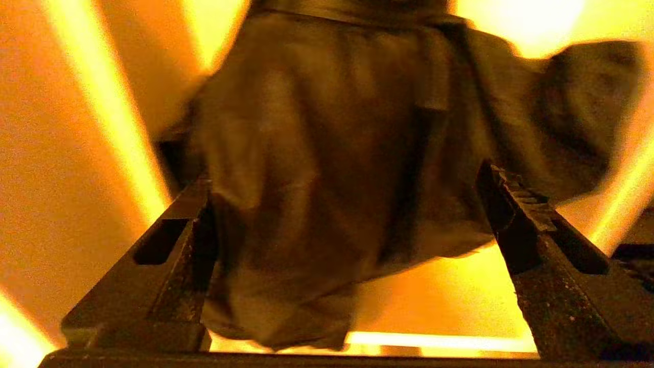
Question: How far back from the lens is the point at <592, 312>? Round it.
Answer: 7 cm

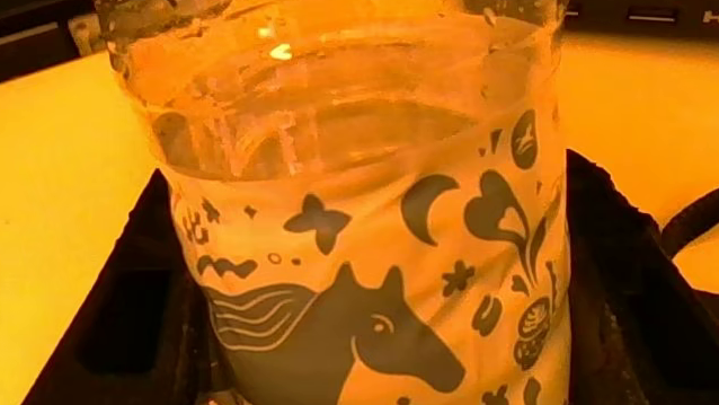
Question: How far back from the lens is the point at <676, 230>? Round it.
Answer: 19 cm

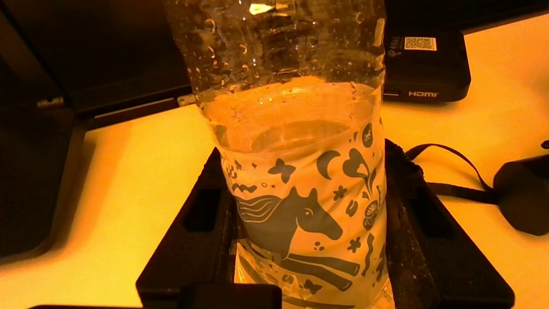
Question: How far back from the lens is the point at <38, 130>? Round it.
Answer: 24 cm

